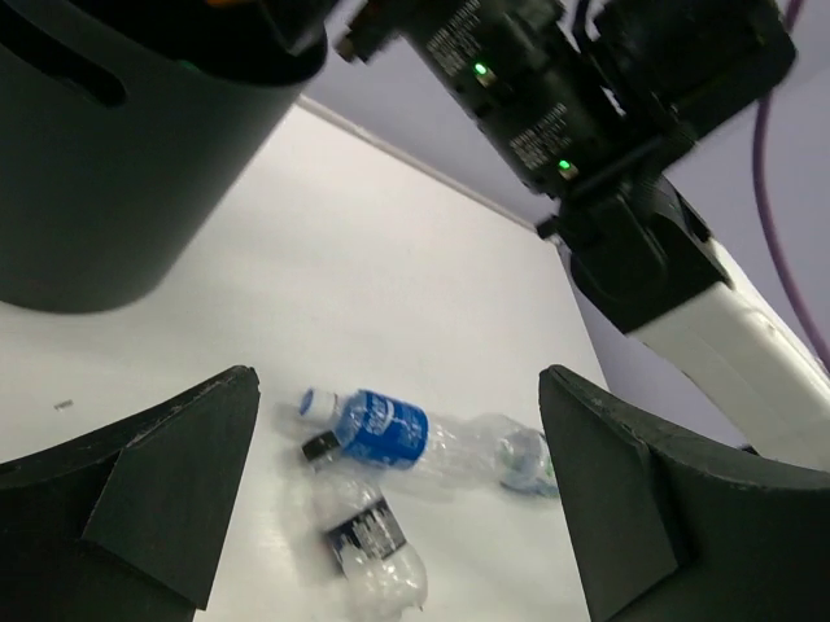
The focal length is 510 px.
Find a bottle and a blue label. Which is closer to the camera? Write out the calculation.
Bottle: pixel (384, 570), depth ≈ 38.5 cm
Blue label: pixel (391, 439), depth ≈ 45.0 cm
Compare the depths: 38.5 < 45.0
Closer to the camera: bottle
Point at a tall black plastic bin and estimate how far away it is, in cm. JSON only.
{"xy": [136, 113], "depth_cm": 23.3}
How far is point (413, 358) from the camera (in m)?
0.60
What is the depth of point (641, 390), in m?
0.93
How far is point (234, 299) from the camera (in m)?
0.48
